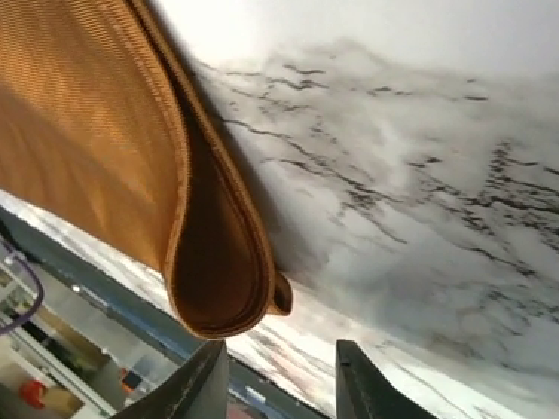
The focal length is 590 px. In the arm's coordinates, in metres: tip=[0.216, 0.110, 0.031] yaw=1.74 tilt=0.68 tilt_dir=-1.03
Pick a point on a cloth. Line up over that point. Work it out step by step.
Cloth: at (11, 28)
Going straight down, the gripper lands at: (280, 353)
Error right in the picture ≈ -0.090 m
Error up in the picture ≈ 0.046 m
Picture right, in the arm's axes = (cos(yaw), sin(yaw)) = (cos(1.74), sin(1.74)) = (-0.168, 0.986)
Picture up, in the arm's axes = (-sin(yaw), cos(yaw)) = (-0.986, -0.168)
Move = error right × picture right + error up × picture up = -0.090 × (-0.168, 0.986) + 0.046 × (-0.986, -0.168) = (-0.030, -0.096) m
New position = tip + move = (0.216, 0.110) + (-0.030, -0.096) = (0.186, 0.014) m
Distance to move = √((-0.030)² + (-0.096)²) = 0.101 m
Lined up before moving (within 0.02 m)? 0.101 ≥ 0.02, so no
